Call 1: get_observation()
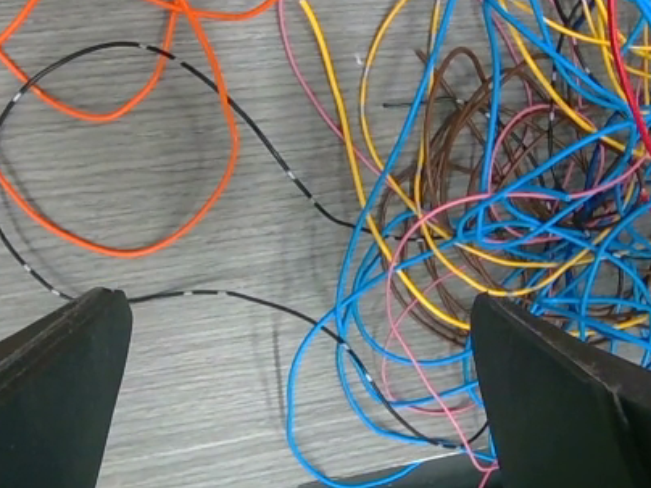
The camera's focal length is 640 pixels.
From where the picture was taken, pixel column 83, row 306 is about 12.7 centimetres away.
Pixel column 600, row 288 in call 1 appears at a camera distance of 27.1 centimetres.
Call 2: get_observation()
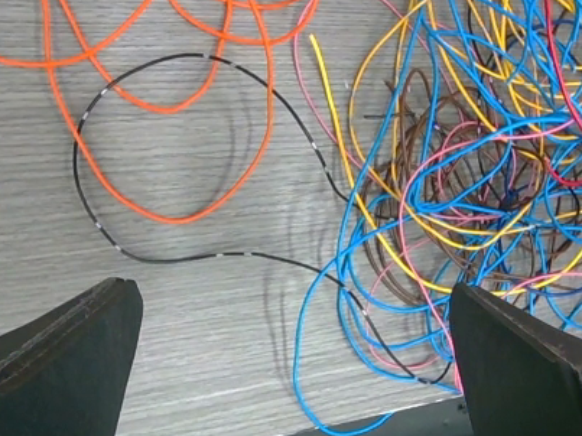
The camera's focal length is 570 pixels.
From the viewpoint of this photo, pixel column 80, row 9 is 23.6 centimetres away.
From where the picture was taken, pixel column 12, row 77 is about 23.0 centimetres away.
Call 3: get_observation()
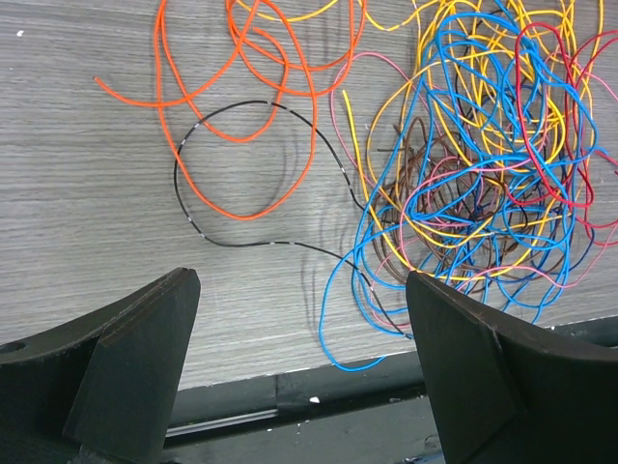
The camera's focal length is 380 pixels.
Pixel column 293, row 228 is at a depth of 25.7 centimetres.
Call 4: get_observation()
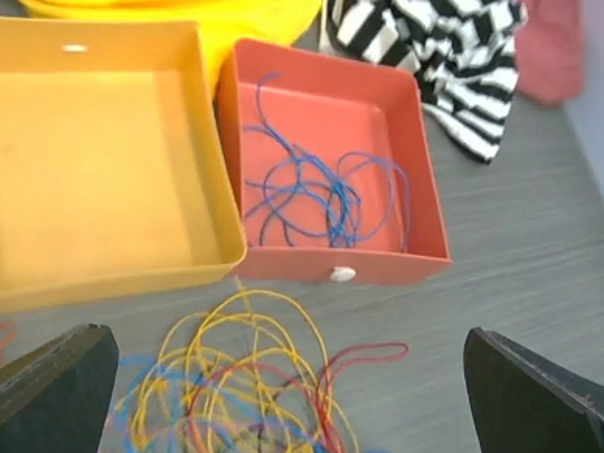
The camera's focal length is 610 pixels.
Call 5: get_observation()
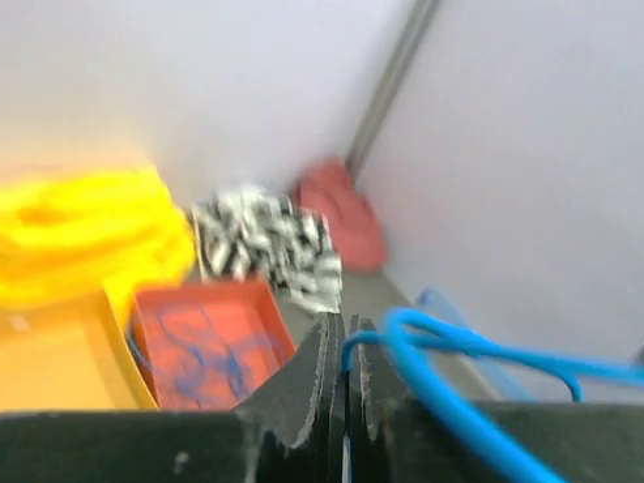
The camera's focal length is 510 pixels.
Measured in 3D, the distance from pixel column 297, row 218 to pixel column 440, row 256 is 27.1 centimetres.
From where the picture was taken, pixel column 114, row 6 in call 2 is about 24.0 centimetres away.
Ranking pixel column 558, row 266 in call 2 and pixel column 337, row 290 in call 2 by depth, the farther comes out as pixel column 558, row 266 in call 2.
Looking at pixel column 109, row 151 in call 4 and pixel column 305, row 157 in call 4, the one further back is pixel column 305, row 157 in call 4.
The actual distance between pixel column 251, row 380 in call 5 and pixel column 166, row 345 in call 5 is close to 12.0 centimetres.
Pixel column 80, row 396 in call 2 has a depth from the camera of 11.0 centimetres.
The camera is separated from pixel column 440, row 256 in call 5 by 90.6 centimetres.
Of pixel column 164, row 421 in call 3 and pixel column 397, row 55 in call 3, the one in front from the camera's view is pixel column 164, row 421 in call 3.
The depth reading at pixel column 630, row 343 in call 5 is 66.9 centimetres.
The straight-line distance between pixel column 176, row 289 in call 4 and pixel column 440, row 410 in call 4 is 25.1 centimetres.
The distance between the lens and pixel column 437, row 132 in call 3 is 27.8 centimetres.
